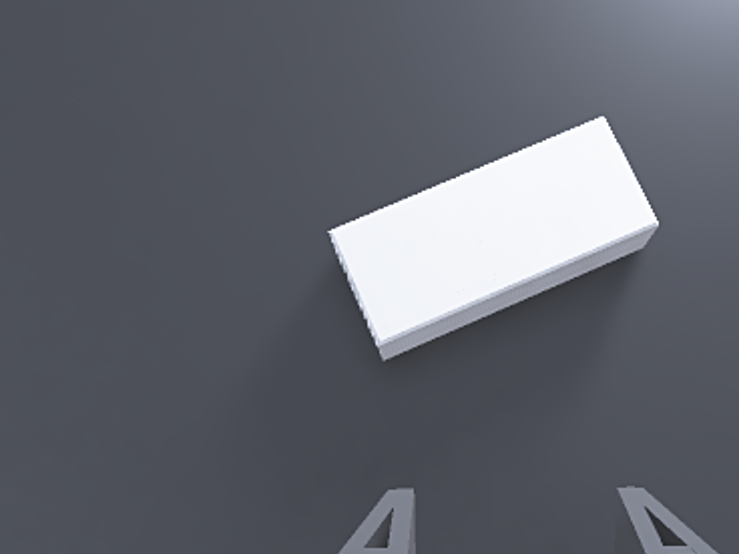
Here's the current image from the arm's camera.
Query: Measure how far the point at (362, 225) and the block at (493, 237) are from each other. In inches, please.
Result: That's roughly 2.0 inches.
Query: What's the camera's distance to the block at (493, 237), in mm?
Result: Somewhere near 398 millimetres.
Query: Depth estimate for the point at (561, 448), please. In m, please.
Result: 0.412 metres or so.
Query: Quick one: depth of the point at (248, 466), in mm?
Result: The depth is 418 millimetres.
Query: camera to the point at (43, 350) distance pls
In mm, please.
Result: 436 millimetres or so.
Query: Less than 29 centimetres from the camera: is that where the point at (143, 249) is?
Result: no
